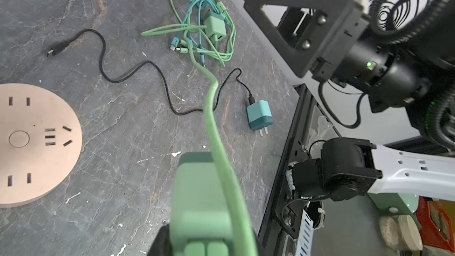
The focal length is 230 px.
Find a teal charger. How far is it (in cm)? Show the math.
Position in the image: (259, 115)
Edge pixels: (255, 102), (262, 128)
Span in pixels = √((262 − 255)² + (128 − 102)²) = 27 px
True span ≈ 5.0 cm
Distance = focal length × true span / span in pixels = 230 × 5.0 / 27 = 42.6 cm
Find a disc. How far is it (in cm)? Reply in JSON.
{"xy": [8, 143], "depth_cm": 20.0}
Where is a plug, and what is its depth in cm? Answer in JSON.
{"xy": [200, 215], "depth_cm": 7.2}
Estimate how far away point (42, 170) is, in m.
0.21
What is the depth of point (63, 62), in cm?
28.1
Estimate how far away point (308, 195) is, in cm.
44.0
